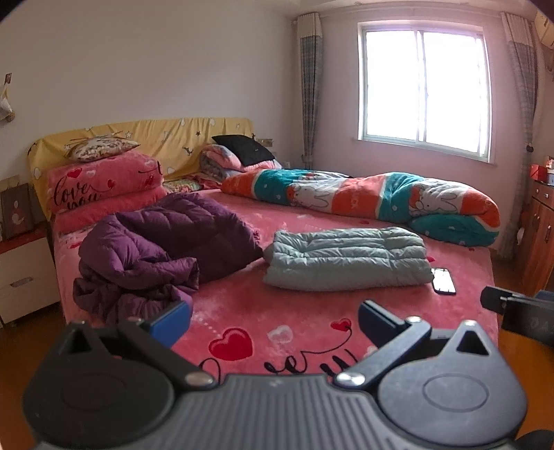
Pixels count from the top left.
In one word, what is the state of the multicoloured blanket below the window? Rolled
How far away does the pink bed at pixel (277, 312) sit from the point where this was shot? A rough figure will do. 52 cm
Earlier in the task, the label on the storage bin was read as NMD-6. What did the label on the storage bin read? The label on the storage bin read NMD-6.
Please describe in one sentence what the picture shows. A black gripper is positioned in front of a bed with a pink heart-patterned sheet, on which lie a dark purple garment, a pale grey quilted item and a colourful rolled blanket.
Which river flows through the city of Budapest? The Danube
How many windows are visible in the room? One window
